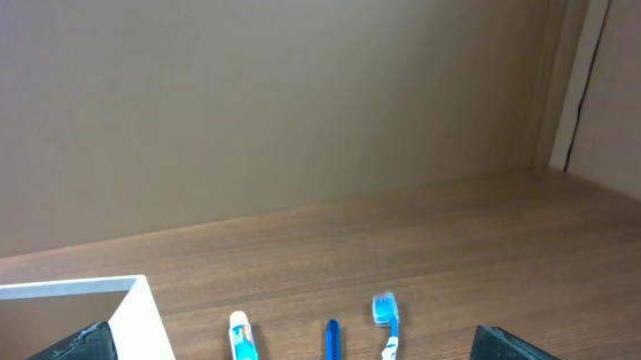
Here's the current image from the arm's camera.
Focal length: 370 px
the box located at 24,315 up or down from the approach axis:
down
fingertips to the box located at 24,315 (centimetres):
34.5
